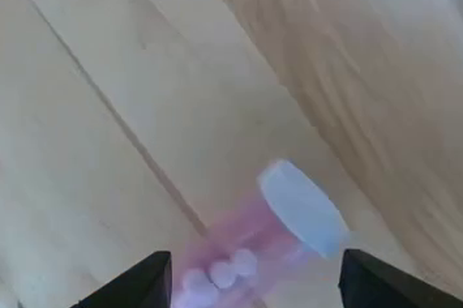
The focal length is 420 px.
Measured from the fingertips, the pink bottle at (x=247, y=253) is 2 centimetres away.
